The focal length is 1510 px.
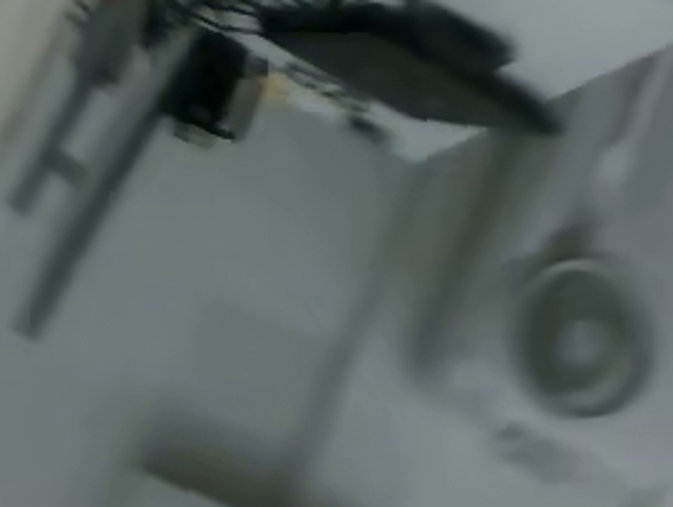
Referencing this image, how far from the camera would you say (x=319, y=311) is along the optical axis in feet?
9.207

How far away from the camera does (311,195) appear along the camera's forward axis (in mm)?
2792

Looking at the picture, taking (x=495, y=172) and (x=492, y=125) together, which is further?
(x=495, y=172)

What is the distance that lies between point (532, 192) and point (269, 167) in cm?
54.0

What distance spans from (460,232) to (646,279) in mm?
419

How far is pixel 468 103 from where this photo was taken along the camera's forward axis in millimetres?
1650

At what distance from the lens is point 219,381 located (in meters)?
2.788

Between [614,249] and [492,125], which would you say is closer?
[492,125]

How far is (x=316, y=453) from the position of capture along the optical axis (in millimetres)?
2802

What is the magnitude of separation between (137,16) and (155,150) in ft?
2.821

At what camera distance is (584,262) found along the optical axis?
2.384m

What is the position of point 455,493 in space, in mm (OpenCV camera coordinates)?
(220, 446, 2824)

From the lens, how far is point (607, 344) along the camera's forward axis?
244.1 centimetres

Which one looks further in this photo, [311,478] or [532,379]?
[311,478]

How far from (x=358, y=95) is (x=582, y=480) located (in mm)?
1167

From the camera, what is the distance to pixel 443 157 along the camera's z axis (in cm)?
283.1

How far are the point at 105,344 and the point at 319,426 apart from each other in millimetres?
424

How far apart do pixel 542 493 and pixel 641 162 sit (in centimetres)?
68.4

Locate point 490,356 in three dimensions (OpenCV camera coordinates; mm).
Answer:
(244, 164, 2417)

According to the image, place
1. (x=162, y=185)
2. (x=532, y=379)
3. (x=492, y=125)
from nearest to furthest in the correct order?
(x=492, y=125), (x=532, y=379), (x=162, y=185)

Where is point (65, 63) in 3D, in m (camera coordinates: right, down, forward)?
(-0.362, -0.255, 2.005)

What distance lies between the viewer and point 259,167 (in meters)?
2.780

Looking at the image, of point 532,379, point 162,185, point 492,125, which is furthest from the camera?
point 162,185
